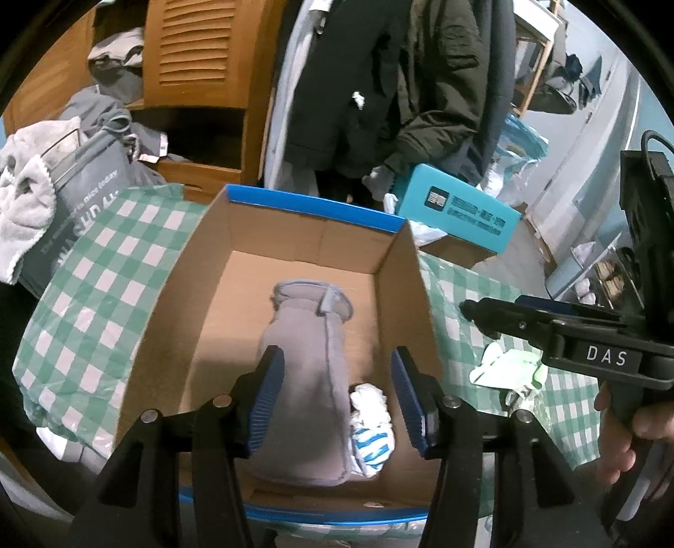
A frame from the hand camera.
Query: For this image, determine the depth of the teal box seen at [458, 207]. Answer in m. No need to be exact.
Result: 0.55 m
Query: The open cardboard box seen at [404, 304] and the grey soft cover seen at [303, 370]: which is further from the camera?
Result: The open cardboard box
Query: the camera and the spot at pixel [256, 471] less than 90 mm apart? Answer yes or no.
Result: No
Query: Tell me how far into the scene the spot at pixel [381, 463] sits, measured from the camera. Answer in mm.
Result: 186 mm
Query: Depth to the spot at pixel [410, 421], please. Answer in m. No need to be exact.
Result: 0.08 m
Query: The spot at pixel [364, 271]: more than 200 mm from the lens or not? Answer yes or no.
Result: Yes
